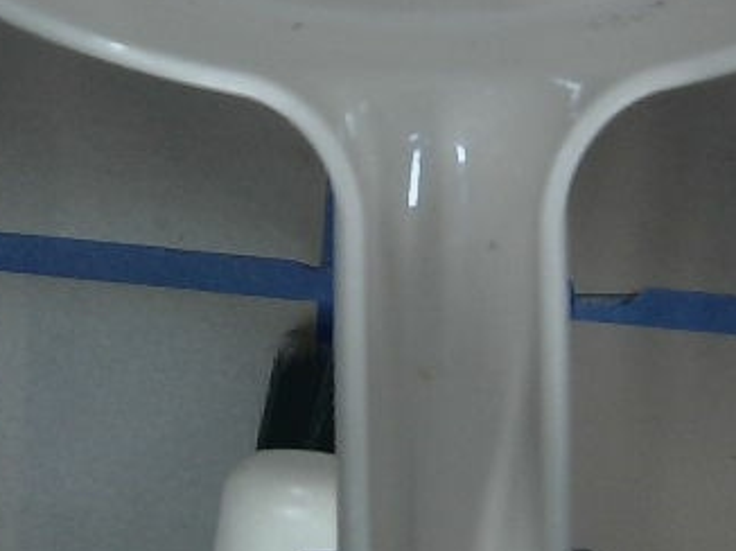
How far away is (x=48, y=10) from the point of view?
0.16m

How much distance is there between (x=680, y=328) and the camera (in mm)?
246

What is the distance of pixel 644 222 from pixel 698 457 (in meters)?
0.06

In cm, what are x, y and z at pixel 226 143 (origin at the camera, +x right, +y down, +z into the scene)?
(-3.2, -3.0, 23.5)

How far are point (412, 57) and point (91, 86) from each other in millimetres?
99

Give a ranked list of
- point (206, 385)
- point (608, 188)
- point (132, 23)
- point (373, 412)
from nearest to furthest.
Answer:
point (373, 412) → point (132, 23) → point (608, 188) → point (206, 385)

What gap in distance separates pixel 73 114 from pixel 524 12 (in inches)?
4.11

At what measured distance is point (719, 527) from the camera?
0.26 metres

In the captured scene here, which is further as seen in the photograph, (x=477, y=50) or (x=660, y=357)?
(x=660, y=357)

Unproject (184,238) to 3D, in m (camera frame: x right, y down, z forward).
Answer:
(-0.043, -0.009, 0.244)

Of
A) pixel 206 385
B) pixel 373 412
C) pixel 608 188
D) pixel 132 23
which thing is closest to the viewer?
pixel 373 412

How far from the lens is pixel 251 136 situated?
0.23m

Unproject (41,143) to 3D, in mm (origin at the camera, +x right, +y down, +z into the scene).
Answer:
(-74, -30, 237)

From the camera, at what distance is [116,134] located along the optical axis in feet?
0.77

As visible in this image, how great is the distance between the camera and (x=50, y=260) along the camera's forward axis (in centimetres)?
24.7

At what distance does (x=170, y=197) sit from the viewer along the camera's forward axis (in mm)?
240

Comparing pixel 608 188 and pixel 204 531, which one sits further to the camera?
pixel 204 531

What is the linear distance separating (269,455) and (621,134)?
104 mm

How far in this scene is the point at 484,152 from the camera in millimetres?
140

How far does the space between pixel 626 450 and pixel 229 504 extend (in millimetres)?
104

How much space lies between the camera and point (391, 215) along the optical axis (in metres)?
0.14

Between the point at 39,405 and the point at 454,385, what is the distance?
0.15 m

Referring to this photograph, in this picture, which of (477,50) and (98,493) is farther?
(98,493)
